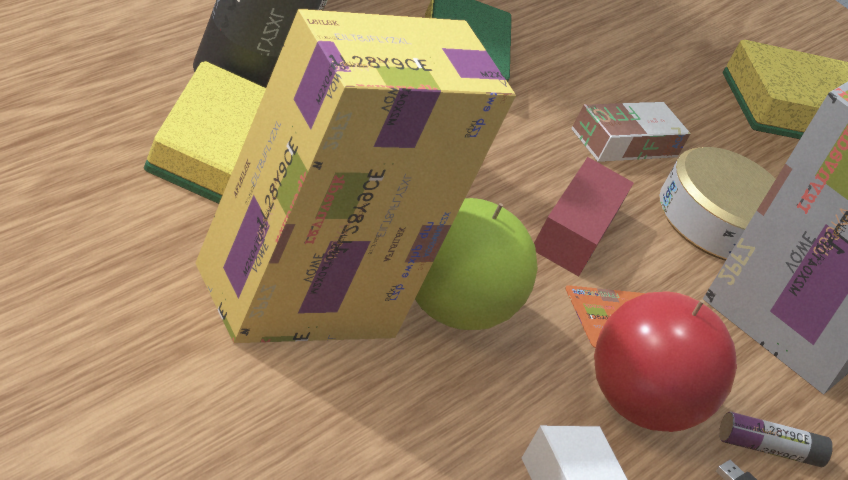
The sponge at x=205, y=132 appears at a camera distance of 1.155 metres.
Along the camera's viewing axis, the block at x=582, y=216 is 1.233 metres out.
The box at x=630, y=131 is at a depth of 1.342 metres.
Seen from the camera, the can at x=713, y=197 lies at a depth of 1.292 metres.
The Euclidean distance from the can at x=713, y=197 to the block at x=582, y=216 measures 0.108 metres.
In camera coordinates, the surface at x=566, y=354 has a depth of 1.165 metres.
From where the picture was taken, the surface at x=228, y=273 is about 1.067 metres away.
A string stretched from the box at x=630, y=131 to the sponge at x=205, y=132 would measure 0.325 metres.
